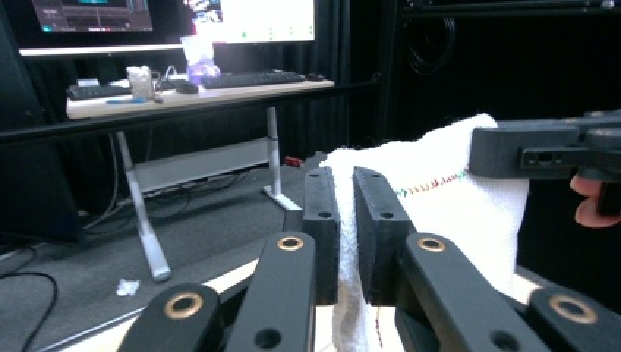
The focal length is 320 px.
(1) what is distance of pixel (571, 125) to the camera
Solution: 13.4 cm
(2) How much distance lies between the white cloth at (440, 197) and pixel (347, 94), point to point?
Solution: 127.2 cm
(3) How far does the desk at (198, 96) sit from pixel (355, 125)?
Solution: 72.5 cm
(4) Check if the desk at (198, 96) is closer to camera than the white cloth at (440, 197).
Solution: no
